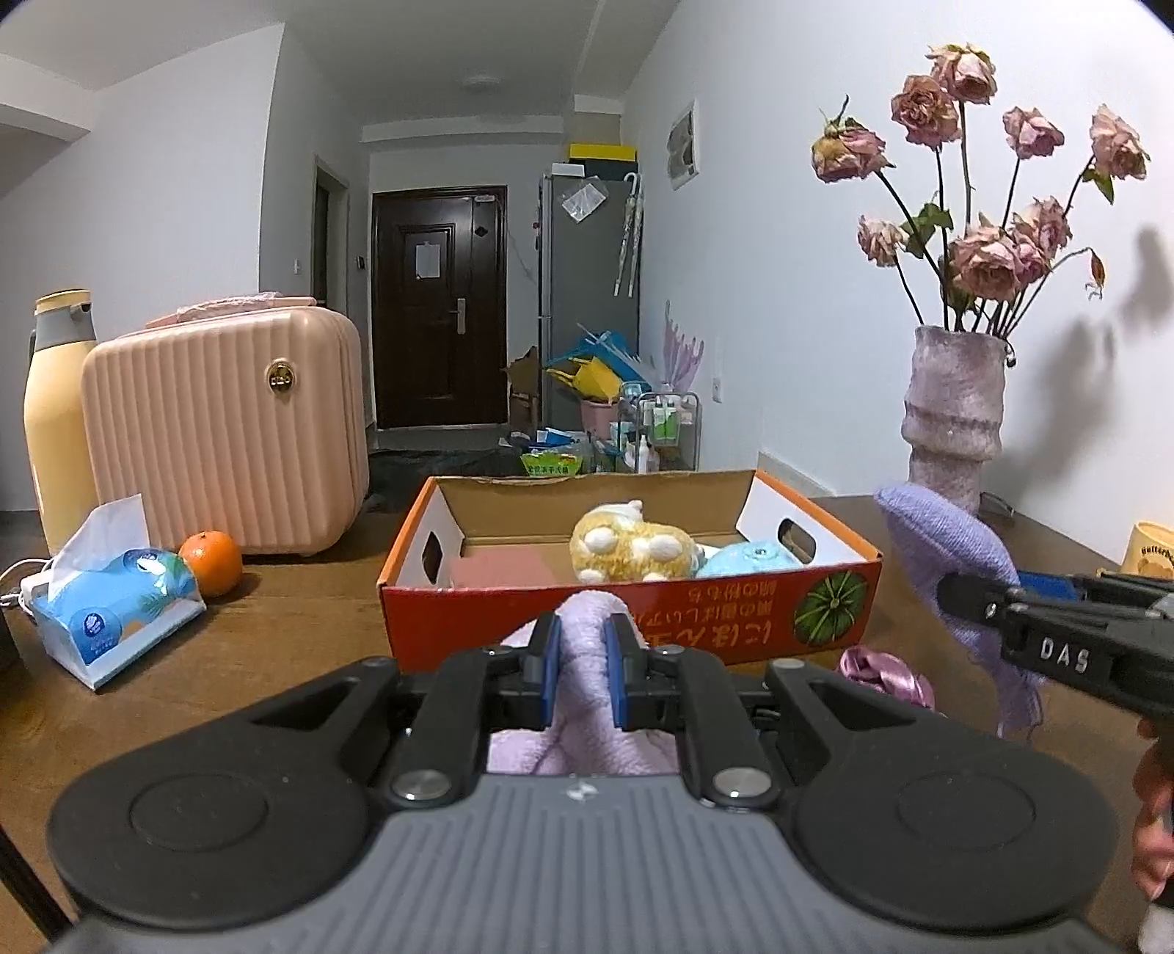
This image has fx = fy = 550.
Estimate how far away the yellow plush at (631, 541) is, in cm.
43.9
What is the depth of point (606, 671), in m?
0.125
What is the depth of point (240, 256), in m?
2.151
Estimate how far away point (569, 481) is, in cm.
53.0
